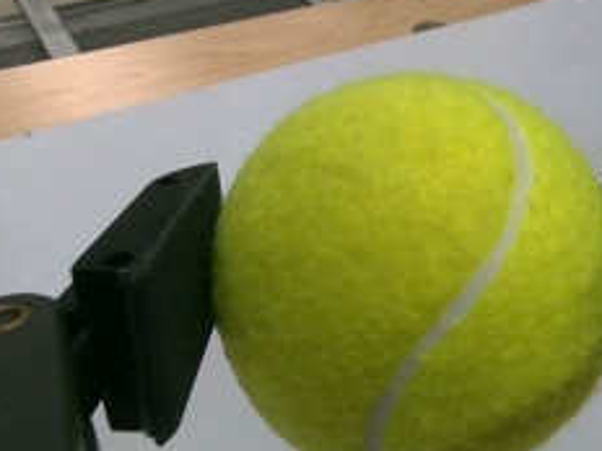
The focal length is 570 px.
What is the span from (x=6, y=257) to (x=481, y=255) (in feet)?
0.917

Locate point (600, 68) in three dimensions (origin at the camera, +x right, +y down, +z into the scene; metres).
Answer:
(0.258, -0.136, 0.462)

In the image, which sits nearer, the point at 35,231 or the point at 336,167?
the point at 336,167

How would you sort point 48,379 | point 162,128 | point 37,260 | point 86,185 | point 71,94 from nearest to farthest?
point 48,379 → point 37,260 → point 86,185 → point 162,128 → point 71,94

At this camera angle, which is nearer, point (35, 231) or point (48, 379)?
point (48, 379)

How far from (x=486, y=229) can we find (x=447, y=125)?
0.017 metres

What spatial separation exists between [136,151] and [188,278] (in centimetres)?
27.8

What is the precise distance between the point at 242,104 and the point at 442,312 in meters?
0.336

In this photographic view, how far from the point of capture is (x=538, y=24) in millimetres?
505

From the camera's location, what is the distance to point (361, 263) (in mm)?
75

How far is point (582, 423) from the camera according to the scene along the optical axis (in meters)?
0.243

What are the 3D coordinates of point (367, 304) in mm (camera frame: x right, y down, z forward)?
(9, 11, 75)

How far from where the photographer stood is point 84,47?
167.7cm

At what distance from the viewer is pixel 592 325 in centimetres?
7.8

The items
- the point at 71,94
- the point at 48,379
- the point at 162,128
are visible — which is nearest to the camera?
the point at 48,379

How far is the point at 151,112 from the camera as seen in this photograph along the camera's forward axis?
0.378m

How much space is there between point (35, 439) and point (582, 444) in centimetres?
24.8

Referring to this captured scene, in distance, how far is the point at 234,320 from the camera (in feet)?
0.301

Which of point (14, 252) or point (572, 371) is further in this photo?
point (14, 252)

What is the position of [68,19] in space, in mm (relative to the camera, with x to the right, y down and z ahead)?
(-667, -599, 1766)

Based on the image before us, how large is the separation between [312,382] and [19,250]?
0.259m

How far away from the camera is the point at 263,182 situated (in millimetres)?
89

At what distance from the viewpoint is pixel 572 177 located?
8.0 cm
